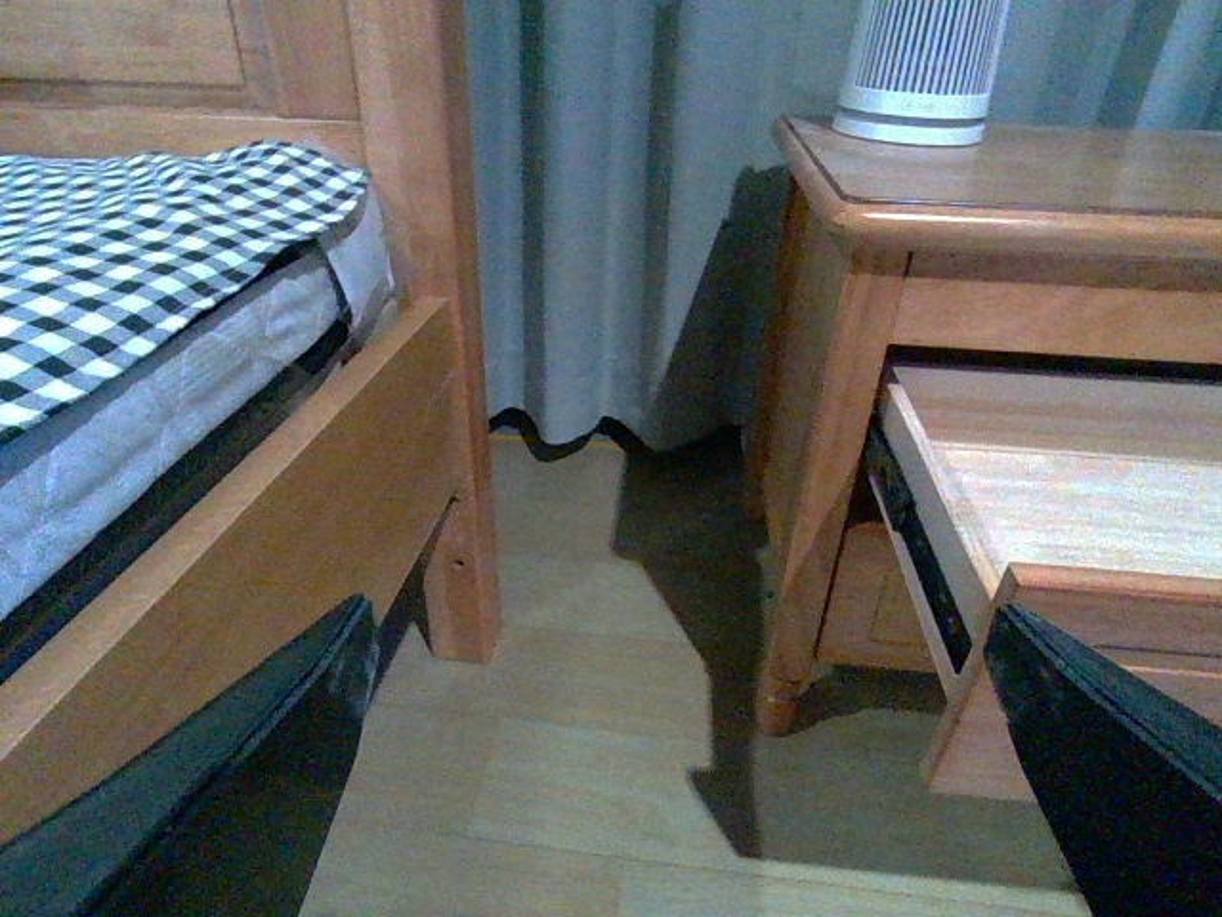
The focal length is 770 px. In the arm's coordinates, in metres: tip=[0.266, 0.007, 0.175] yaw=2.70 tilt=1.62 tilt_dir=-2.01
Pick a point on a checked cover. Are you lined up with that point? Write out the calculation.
Checked cover: at (136, 230)
Spot straight below the gripper: below the image
Gap right in the image ≈ -0.230 m
Gap up in the image ≈ 0.283 m
Image right, in the arm's axes = (cos(yaw), sin(yaw)) = (cos(2.70), sin(2.70)) = (-0.904, 0.427)
Image up, in the arm's axes = (-sin(yaw), cos(yaw)) = (-0.427, -0.904)
Move = gap right * image right + gap up * image up = -0.230 * (-0.904, 0.427) + 0.283 * (-0.427, -0.904) = (0.087, -0.354) m
Target = tip + move = (0.266, 0.007) + (0.087, -0.354) = (0.353, -0.347) m
Distance to move = sqrt(0.087^2 + (-0.354)^2) = 0.365 m
Lined up (within 0.02 m)? 0.365 >= 0.02, so no
